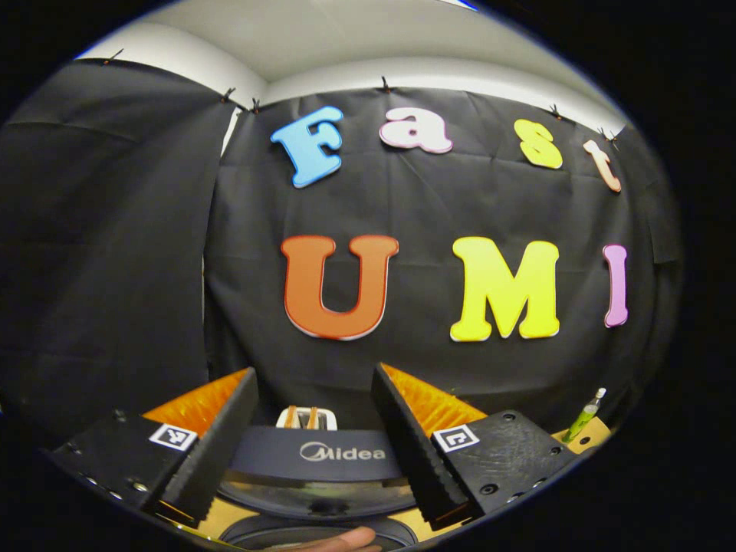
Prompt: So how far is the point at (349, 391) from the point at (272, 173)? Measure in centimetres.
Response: 73.9cm.

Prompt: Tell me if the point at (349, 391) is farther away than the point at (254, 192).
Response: No.

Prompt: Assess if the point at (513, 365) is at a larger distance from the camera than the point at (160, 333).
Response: Yes.

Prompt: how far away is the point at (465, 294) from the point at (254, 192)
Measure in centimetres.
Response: 66.9cm.

